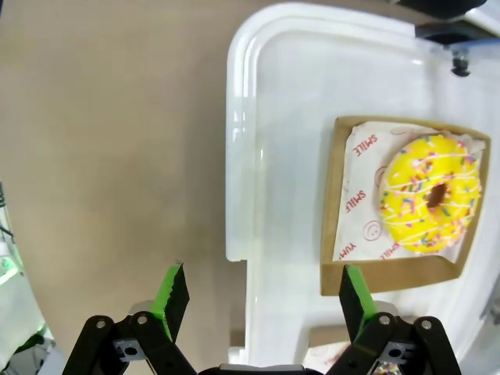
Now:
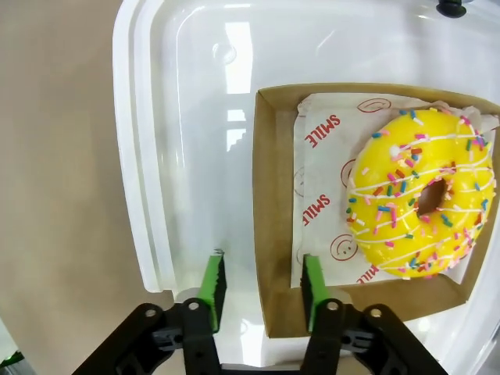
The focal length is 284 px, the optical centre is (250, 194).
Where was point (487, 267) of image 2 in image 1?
[474, 255]
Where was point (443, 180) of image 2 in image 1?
[444, 184]
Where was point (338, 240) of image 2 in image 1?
[369, 224]
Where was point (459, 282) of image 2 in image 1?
[454, 262]
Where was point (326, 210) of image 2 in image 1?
[363, 202]
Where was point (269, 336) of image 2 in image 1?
[321, 295]
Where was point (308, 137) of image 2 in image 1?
[355, 149]
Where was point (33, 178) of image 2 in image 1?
[113, 165]
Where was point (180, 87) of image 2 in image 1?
[271, 105]
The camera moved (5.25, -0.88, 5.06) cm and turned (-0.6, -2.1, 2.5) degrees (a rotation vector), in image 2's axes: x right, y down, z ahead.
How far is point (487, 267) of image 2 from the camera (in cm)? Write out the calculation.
Match in image 1: (474, 255)
Lens distortion: too large to triangulate
Depth ~ 17.0 cm
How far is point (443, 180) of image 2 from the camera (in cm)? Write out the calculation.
Match in image 1: (444, 184)
Lens distortion: too large to triangulate
Depth ~ 12.9 cm
